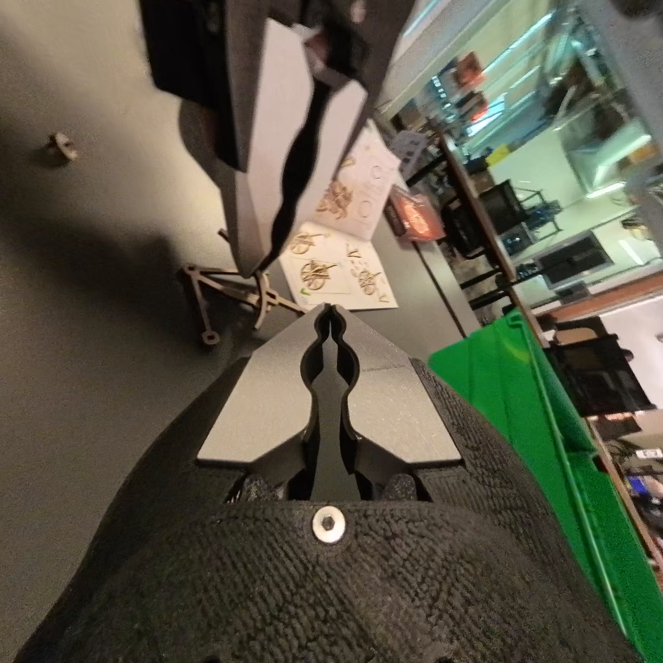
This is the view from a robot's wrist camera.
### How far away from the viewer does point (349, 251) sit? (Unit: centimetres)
28.4

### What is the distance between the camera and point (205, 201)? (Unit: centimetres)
16.8

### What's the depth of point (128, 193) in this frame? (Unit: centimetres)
13.5

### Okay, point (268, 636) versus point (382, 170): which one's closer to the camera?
point (268, 636)

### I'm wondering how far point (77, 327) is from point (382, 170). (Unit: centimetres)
29.0

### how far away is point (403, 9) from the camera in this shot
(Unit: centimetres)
10.6

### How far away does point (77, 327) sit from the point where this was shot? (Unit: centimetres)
10.1

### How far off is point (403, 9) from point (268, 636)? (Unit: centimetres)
18.2

